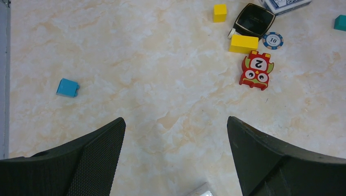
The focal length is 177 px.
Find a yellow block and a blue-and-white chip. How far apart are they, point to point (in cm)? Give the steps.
Yellow block: at (244, 43), depth ≈ 33.9 cm
Blue-and-white chip: at (273, 40), depth ≈ 35.9 cm
Gap across the image ≈ 6.9 cm
Depth gap = 35.9 - 33.9 = 2.0 cm
Distance = sqrt(gap across the image^2 + depth gap^2) = sqrt(6.9^2 + 2.0^2) = 7.2 cm
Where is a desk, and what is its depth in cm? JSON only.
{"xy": [163, 81], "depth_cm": 35.9}
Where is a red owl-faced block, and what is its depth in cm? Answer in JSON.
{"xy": [256, 71], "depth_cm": 32.8}
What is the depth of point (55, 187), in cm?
6.4
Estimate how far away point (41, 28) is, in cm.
42.6
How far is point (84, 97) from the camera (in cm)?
36.5
